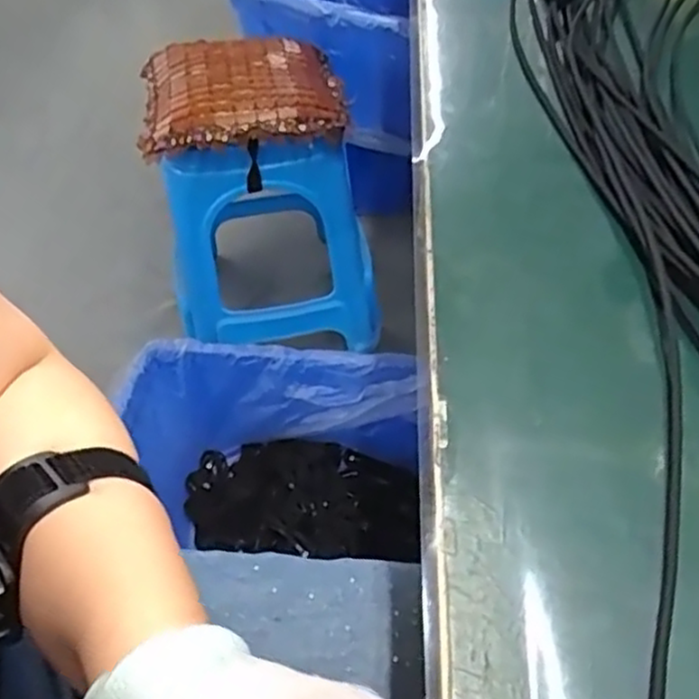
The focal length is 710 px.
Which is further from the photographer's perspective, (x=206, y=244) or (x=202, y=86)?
(x=206, y=244)

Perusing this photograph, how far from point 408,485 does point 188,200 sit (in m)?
0.561

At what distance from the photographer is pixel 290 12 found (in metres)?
1.144

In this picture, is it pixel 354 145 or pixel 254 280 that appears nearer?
pixel 354 145

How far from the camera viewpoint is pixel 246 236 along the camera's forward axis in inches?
57.68

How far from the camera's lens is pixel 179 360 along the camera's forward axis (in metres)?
1.064

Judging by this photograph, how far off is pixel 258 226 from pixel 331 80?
1.411ft

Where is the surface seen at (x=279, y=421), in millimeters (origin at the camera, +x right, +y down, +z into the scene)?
(-106, 109, 1087)

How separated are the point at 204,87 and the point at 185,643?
0.924 meters

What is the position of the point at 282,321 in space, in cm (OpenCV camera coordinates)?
(-11.4, -4.7, 121.0)

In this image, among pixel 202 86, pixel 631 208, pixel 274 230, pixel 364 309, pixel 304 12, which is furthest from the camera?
pixel 274 230

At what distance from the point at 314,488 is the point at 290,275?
20.44 inches

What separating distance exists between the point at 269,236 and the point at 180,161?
1.478ft

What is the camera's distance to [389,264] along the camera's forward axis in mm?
1516

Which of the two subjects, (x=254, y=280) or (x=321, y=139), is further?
(x=254, y=280)

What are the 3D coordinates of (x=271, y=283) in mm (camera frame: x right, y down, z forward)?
(-161, -137, 1475)

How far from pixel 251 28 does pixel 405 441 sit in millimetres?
722

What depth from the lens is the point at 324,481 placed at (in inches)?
43.51

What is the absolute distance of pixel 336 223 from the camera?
1173mm

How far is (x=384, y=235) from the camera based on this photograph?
149.9 centimetres

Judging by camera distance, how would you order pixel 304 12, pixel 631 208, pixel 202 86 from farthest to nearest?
pixel 304 12
pixel 202 86
pixel 631 208

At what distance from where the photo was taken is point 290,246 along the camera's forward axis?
4.741ft

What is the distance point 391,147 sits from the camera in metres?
1.262
